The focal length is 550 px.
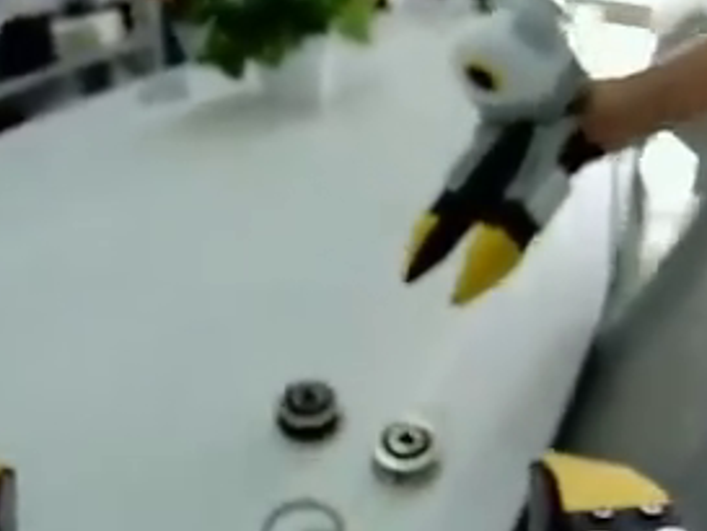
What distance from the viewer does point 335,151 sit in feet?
2.534

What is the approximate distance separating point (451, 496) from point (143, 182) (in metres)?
0.599

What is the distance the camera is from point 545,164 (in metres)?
0.314

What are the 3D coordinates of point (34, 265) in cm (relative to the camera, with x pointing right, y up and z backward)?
(-35.2, -0.6, -54.1)

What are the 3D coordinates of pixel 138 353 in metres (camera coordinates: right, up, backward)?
(-0.172, -0.074, -0.419)

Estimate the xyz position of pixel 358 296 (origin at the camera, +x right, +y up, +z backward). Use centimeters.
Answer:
(0.5, -2.7, -47.8)

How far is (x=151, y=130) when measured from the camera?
35.99 inches

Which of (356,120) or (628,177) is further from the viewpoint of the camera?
(356,120)

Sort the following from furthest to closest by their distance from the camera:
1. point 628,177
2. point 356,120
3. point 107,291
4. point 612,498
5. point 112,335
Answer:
point 356,120 > point 628,177 > point 107,291 > point 112,335 > point 612,498

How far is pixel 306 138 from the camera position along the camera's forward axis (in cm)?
82.1

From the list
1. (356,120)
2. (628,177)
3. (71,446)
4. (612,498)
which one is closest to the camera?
(612,498)

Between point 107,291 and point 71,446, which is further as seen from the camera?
point 107,291

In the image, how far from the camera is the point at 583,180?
657 mm

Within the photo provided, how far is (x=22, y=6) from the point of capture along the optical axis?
7.338 ft

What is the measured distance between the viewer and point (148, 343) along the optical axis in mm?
431

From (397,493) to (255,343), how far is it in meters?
0.177

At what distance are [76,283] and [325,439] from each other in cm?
32.0

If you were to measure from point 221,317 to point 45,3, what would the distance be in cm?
280.2

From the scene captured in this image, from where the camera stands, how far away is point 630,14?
274.0 centimetres

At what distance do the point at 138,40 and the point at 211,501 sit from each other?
2.709m

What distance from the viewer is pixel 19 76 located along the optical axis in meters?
1.902

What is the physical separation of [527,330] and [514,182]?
0.153 m

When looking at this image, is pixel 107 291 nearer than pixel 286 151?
Yes
